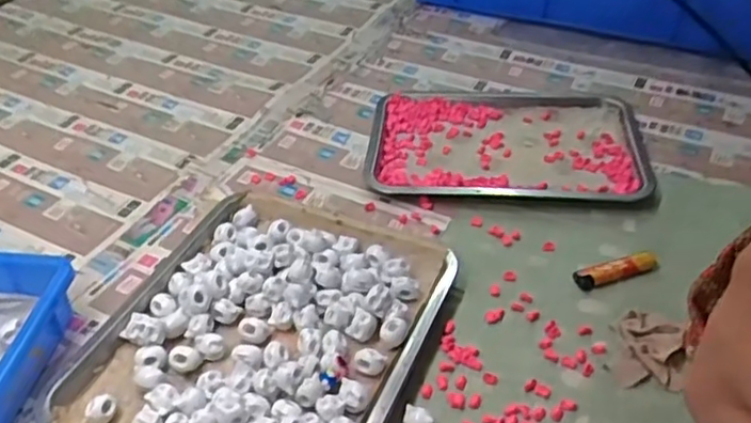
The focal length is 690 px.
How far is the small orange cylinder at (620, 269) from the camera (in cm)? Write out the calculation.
Edge pixels: (574, 282), (656, 257)
Physical size ~ 8.0 cm
Size in the image = sqrt((656 - 574)**2 + (282 - 257)**2) = 86 px
Depth = focal length * physical size / size in the image = 690 * 8.0 / 86 = 64.2 cm
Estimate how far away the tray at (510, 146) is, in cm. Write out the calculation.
Edge pixels: (369, 143), (647, 150)
Physical size ~ 31.9 cm
Size in the image = sqrt((647 - 369)**2 + (150 - 143)**2) = 278 px
Depth = focal length * physical size / size in the image = 690 * 31.9 / 278 = 79.2 cm
